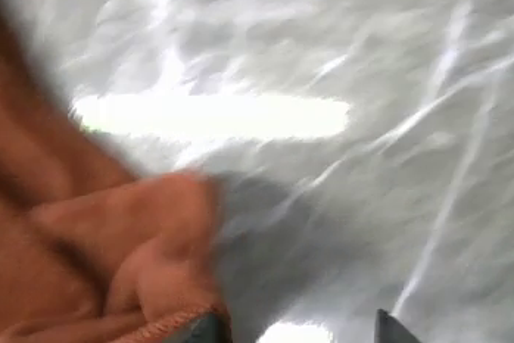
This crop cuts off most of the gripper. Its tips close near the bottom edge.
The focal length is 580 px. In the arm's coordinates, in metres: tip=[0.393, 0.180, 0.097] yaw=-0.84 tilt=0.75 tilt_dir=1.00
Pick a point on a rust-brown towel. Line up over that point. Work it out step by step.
Rust-brown towel: pixel (11, 267)
Where the gripper would land: (355, 271)
Error right in the picture ~ -0.144 m
Error up in the picture ~ -0.001 m
Picture right, in the arm's axes = (cos(yaw), sin(yaw)) = (cos(-0.84), sin(-0.84)) = (0.667, -0.745)
Picture up, in the arm's axes = (-sin(yaw), cos(yaw)) = (0.745, 0.667)
Move = error right * picture right + error up * picture up = -0.144 * (0.667, -0.745) + (-0.001) * (0.745, 0.667) = (-0.097, 0.107) m
New position = tip + move = (0.393, 0.180) + (-0.097, 0.107) = (0.296, 0.287) m
Length of the move = sqrt((-0.097)**2 + 0.107**2) = 0.144 m
Lined up to begin with (within 0.02 m)? 0.144 >= 0.02, so no
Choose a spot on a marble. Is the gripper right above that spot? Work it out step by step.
Marble: pixel (423, 97)
Where the gripper would land: (355, 271)
Error right in the picture ~ 0.025 m
Error up in the picture ~ 0.067 m
Picture right, in the arm's axes = (cos(yaw), sin(yaw)) = (cos(-0.84), sin(-0.84)) = (0.667, -0.745)
Picture up, in the arm's axes = (-sin(yaw), cos(yaw)) = (0.745, 0.667)
Move = error right * picture right + error up * picture up = 0.025 * (0.667, -0.745) + 0.067 * (0.745, 0.667) = (0.067, 0.026) m
New position = tip + move = (0.393, 0.180) + (0.067, 0.026) = (0.460, 0.206) m
Length of the move = sqrt(0.067**2 + 0.026**2) = 0.072 m
Lined up (within 0.02 m)? 0.072 >= 0.02, so no
